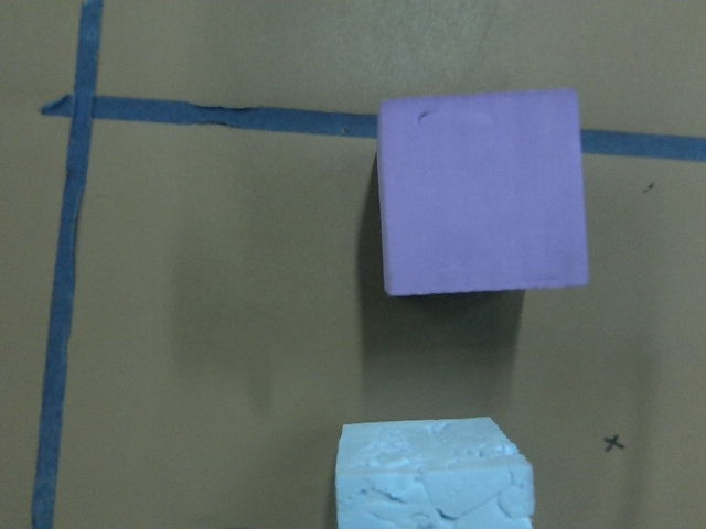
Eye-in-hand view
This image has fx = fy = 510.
The distance separating the surface at [478, 298] and the small pen cross at [612, 442] is roughly 8.0 cm.
The picture puts the surface at [14, 370] at a depth of 21.1 cm.
Along the camera's viewing axis, the small pen cross at [612, 442] is 20.6 cm out.
From where the picture was taken, the surface at [478, 298] is about 20.9 cm away.
From the viewpoint of this photo, the surface at [618, 450] is 20.6 cm away.
In this image, the depth of the surface at [42, 470] is roughly 21.0 cm.
